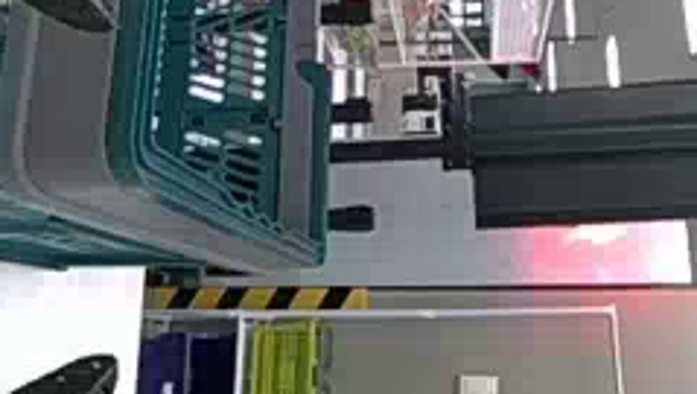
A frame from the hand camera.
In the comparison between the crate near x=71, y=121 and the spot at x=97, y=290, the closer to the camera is the crate near x=71, y=121.
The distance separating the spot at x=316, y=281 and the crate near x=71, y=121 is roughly 80.1 inches.
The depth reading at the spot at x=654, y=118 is 55.0 inches.
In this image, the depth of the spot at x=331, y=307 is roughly 84.1 inches.
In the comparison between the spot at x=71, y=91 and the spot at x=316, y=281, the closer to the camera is the spot at x=71, y=91.
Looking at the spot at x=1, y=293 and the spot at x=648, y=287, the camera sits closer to the spot at x=1, y=293.
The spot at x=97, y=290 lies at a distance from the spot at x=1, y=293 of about 5.1 inches.
